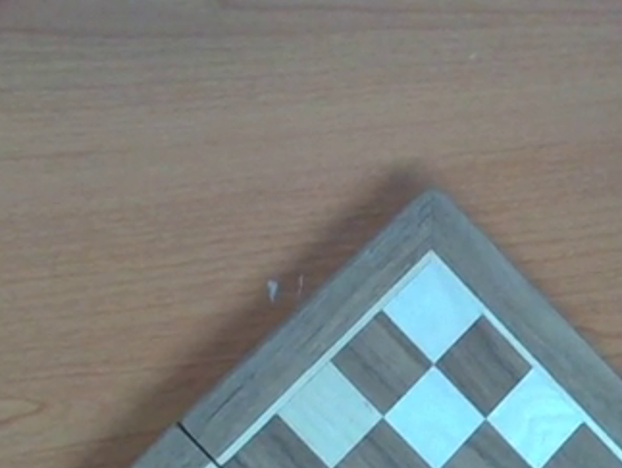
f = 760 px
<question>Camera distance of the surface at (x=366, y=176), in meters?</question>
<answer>0.340 m</answer>
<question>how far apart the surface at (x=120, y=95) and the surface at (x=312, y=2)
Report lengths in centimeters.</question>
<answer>9.8 cm</answer>
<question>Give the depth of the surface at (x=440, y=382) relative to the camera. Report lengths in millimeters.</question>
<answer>297 mm</answer>
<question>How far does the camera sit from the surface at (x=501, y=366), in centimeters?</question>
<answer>30.3 cm</answer>
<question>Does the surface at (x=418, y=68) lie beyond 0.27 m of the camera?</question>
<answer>yep</answer>
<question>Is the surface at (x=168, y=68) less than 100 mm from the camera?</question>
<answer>nope</answer>
